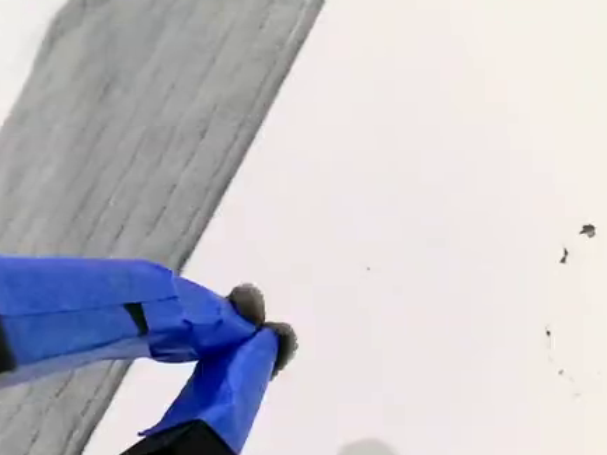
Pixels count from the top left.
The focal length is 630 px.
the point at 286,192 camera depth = 249 mm
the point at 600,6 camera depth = 191 mm
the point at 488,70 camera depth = 208 mm
